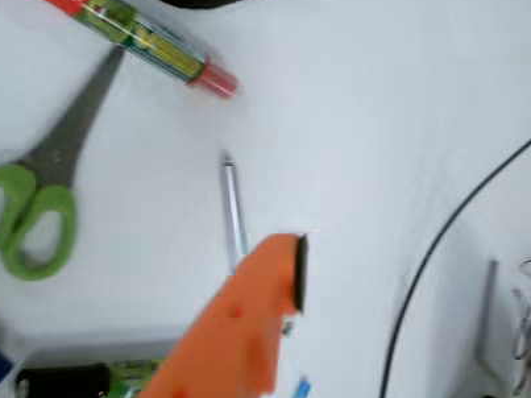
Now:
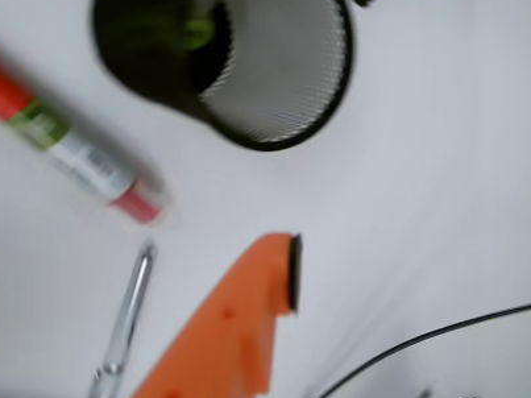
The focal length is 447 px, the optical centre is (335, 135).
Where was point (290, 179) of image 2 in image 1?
[322, 65]
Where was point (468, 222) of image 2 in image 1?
[474, 91]
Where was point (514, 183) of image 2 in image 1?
[504, 34]
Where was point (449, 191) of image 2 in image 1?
[451, 63]
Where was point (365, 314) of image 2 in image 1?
[423, 190]
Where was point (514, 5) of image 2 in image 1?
out of view
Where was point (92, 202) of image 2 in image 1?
[171, 103]
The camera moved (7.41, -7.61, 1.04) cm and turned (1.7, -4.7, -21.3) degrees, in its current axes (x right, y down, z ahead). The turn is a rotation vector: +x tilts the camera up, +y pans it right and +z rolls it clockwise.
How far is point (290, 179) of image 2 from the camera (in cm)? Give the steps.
In image 1: (322, 65)
Lens distortion: small
With the camera's turn undone = (322, 65) rotated by (-1.7, 4.7, 21.3) degrees = (382, 85)
Shift in y = 85 - 179 = -94 px
Pixels from centre = 85 - 135 = -50 px
Depth = (focal length * move down - pixels from centre * move ahead) / shift = (447 * (-7.61) - (-50) * 1.04) / (-94) = (-3401.67 - (-52)) / (-94) = -3349.67 / (-94) = 35.6 cm
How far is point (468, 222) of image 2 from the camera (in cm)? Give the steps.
In image 1: (474, 91)
Lens distortion: small
With the camera's turn undone = (474, 91) rotated by (-1.7, 4.7, 21.3) degrees = (519, 165)
Shift in y = 165 - 222 = -57 px
Pixels from centre = 165 - 135 = 30 px
Depth = (focal length * move down - pixels from centre * move ahead) / shift = (447 * (-7.61) - 30 * 1.04) / (-57) = (-3401.67 - 31.2) / (-57) = -3432.87 / (-57) = 60.2 cm
